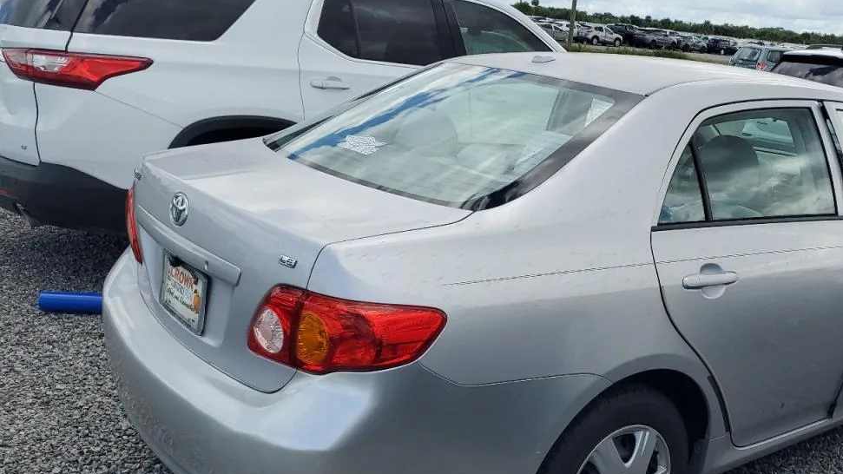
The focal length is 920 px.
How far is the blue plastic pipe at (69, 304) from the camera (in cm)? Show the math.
Opposite edges: (37, 301), (101, 304)
Actual span ≈ 33.0 cm
Span in the image = √((101 - 37)² + (304 - 301)²) = 64 px
Distance = focal length × actual span / span in the image = 920 × 33.0 / 64 = 474.4 cm
